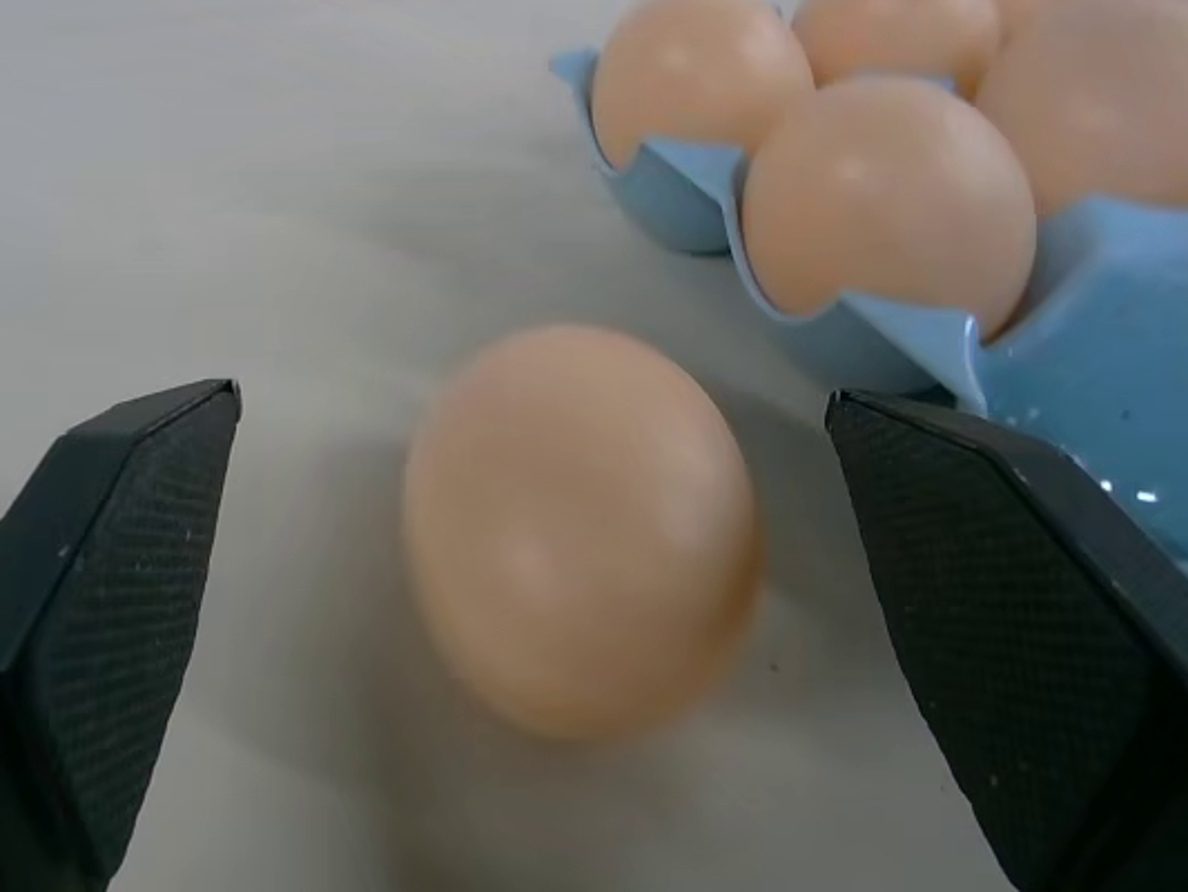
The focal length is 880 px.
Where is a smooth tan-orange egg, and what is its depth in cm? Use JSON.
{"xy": [582, 525], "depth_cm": 8.9}
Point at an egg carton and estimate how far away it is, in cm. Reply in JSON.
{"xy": [1088, 373], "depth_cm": 11.9}
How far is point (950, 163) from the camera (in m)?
0.120
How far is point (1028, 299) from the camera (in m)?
0.126
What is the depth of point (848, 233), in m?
0.121
